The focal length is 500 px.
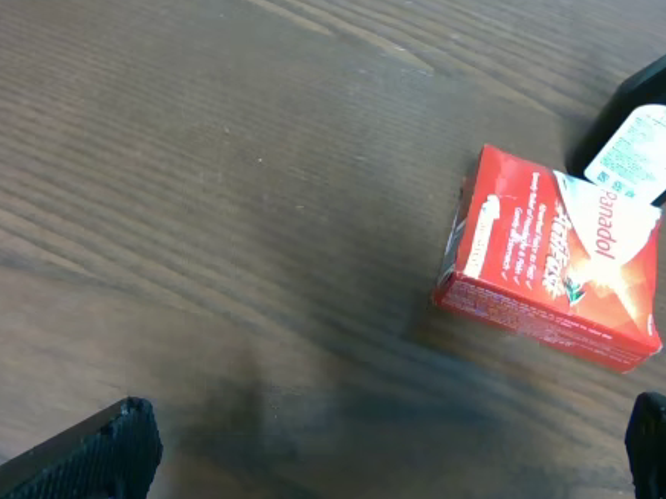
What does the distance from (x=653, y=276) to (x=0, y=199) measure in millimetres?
269

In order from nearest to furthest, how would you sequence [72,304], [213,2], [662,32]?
[72,304]
[213,2]
[662,32]

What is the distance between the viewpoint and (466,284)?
18.7 cm

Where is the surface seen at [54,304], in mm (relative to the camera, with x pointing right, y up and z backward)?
(-104, -21, -197)

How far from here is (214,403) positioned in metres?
0.183

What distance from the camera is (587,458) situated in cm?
18.4

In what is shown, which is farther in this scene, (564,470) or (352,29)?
(352,29)

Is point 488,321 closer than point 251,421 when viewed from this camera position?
No

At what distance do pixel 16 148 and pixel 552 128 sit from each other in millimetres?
267

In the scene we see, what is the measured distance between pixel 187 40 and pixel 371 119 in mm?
110

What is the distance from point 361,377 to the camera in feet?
0.631

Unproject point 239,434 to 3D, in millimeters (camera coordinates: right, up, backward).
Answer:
(-33, -65, -179)

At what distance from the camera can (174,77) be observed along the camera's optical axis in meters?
0.260

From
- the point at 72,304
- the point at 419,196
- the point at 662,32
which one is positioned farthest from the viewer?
the point at 662,32

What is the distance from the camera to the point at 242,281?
0.208 meters

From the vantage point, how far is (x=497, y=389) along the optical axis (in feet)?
0.637

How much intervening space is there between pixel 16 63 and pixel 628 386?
32.0 centimetres

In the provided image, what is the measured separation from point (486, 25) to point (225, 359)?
263 millimetres

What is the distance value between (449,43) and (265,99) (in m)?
0.124

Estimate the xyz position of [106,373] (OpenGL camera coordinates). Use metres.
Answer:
(-0.081, -0.044, -0.186)

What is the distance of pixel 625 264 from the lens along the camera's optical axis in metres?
0.190

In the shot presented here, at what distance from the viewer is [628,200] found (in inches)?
8.11

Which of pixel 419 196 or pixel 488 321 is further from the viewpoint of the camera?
pixel 419 196
